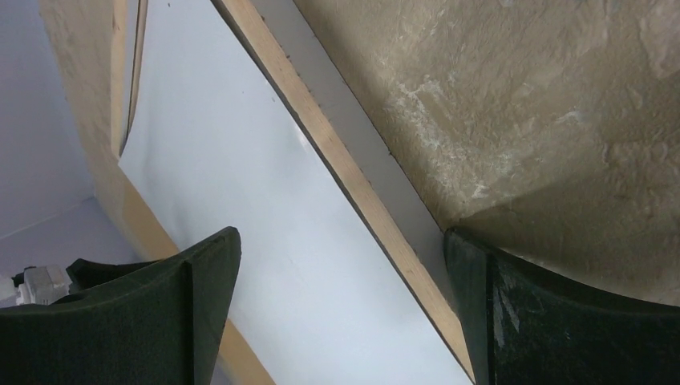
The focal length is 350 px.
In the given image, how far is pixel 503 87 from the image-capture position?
4.26 inches

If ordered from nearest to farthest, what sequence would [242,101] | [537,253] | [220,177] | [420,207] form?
[537,253], [420,207], [242,101], [220,177]

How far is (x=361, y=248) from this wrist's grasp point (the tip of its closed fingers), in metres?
0.039

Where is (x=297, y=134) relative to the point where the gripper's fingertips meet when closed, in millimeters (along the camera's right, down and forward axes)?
(-23, -47, 25)

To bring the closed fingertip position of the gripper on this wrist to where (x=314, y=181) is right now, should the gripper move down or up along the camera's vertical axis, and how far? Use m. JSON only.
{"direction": "up", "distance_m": 0.024}

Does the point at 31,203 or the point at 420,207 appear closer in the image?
the point at 420,207

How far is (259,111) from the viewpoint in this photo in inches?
7.40

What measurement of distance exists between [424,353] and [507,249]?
0.088 meters

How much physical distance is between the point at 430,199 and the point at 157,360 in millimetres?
112

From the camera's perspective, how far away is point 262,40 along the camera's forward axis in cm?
14.8

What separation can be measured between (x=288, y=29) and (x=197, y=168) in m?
0.172

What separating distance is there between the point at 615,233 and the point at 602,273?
0.017 meters

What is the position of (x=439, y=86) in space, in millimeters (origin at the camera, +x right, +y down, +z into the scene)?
(32, -39, 122)

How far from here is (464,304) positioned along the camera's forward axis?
0.417 ft

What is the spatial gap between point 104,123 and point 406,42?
448 millimetres

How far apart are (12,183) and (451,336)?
31.41 inches

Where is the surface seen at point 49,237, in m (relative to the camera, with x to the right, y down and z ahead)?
(-0.676, 0.087, 0.782)

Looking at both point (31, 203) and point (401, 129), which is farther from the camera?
point (31, 203)

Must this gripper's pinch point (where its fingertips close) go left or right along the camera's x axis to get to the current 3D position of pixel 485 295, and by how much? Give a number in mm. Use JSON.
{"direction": "right", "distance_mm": 45}

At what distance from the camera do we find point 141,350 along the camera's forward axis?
77 millimetres

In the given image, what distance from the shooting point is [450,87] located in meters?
0.120

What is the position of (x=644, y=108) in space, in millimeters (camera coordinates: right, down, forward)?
(77, -23, 88)

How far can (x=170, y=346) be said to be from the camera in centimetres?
8.9

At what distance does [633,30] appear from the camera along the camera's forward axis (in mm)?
83

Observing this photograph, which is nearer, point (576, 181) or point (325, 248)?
point (576, 181)

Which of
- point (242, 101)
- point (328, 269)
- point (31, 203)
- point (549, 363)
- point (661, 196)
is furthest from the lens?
point (31, 203)

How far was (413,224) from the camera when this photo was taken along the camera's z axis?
149 millimetres
